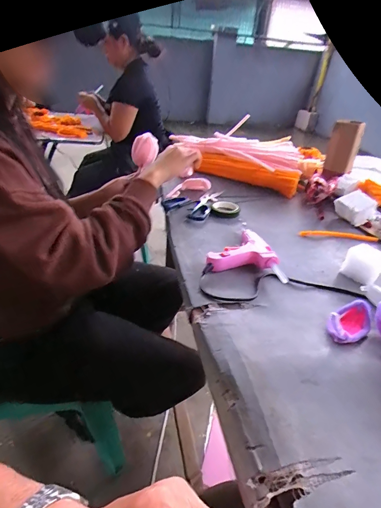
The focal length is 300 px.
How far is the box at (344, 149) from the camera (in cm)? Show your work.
Edges: (347, 120), (328, 178)
Real span ≈ 14.8 cm
Span in the image = √((347 − 328)² + (178 − 120)²) = 61 px
Depth = focal length × real span ÷ span in the image = 300 × 14.8 ÷ 61 = 72.8 cm
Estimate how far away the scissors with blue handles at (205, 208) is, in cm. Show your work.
Edges: (216, 192), (194, 220)
Real span ≈ 7.6 cm
Span in the image = √((216 − 194)² + (220 − 192)²) = 36 px
Depth = focal length × real span ÷ span in the image = 300 × 7.6 ÷ 36 = 63.3 cm
